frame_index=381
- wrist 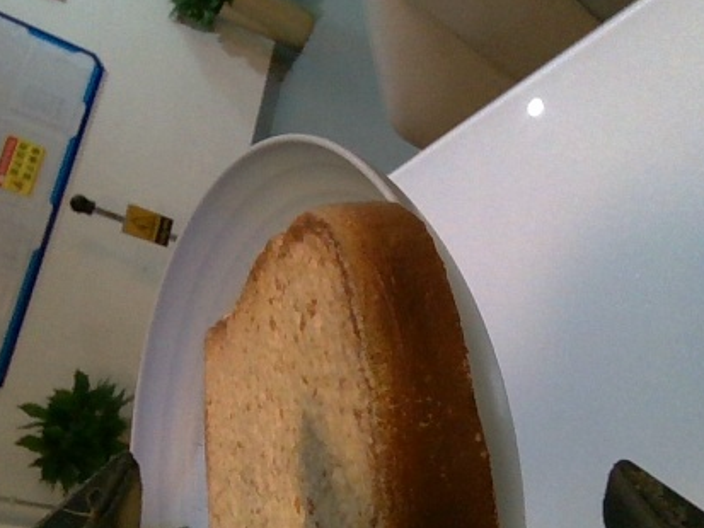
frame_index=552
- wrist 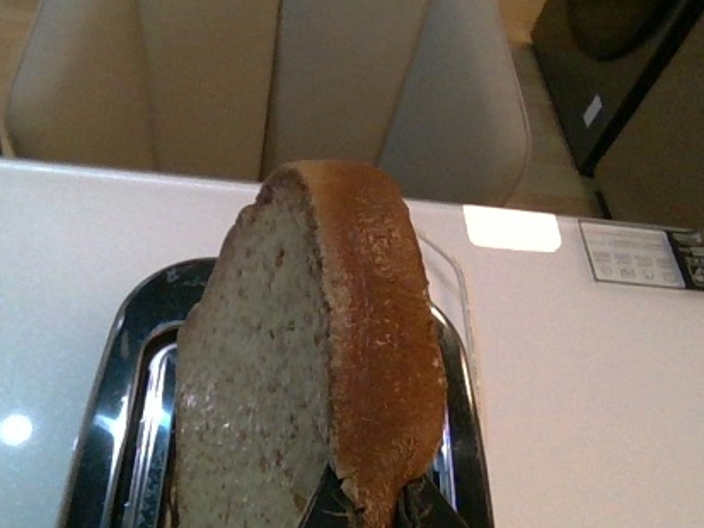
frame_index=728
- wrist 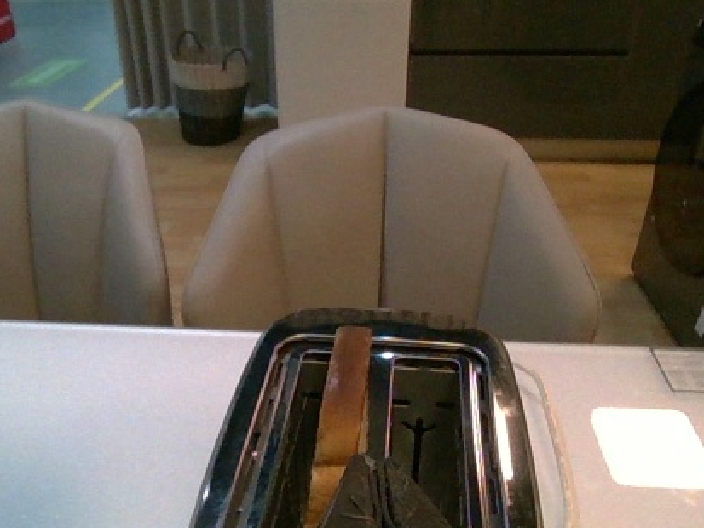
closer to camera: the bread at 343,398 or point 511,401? bread at 343,398
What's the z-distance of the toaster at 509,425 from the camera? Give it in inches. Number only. 13.5
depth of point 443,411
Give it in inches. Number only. 15.9
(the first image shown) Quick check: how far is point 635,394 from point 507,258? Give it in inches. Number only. 8.3
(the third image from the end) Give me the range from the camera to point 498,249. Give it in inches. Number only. 26.7
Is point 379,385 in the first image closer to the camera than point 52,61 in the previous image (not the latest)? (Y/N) Y
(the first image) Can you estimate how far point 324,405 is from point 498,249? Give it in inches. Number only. 22.7
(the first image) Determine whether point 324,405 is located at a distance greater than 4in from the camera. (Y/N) Y
